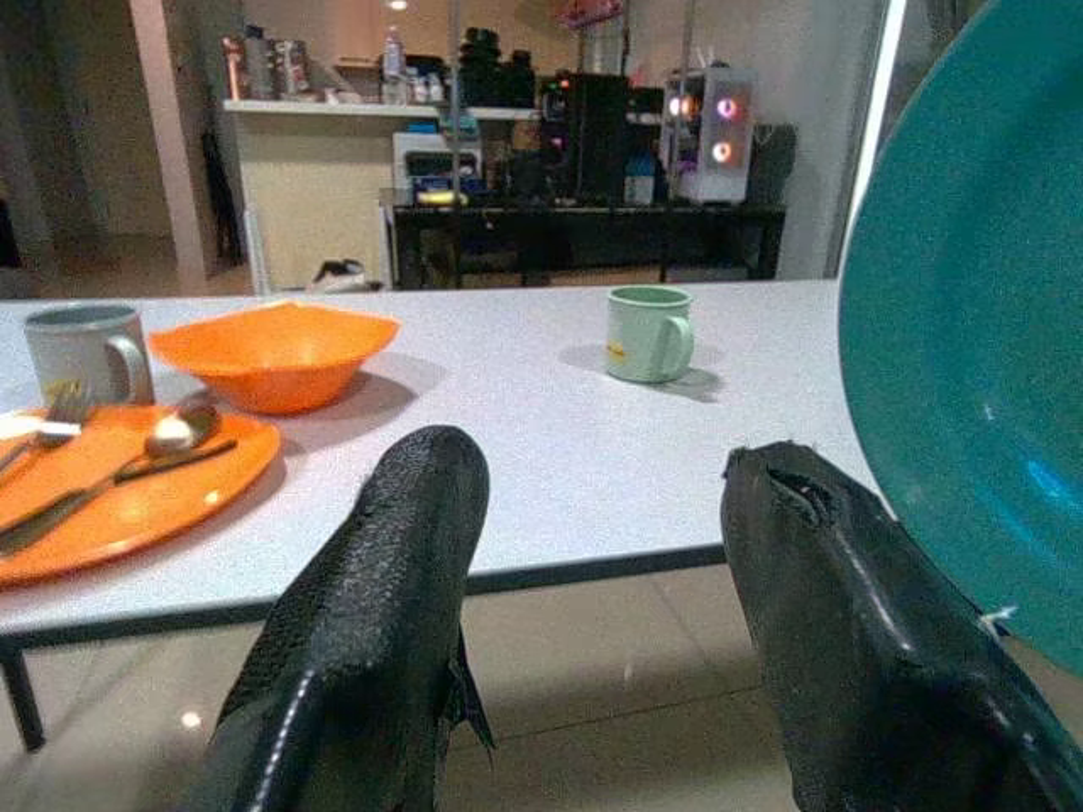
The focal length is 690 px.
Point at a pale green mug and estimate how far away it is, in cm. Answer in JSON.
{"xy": [650, 330], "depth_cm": 63.7}
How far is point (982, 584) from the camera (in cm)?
18.1
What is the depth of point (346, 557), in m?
0.065
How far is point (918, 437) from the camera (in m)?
0.188
